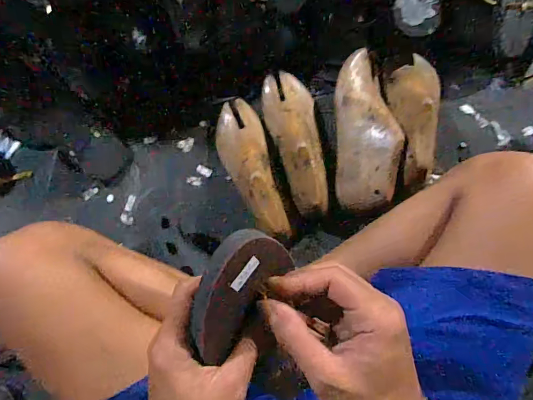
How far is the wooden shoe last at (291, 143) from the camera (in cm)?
58.0
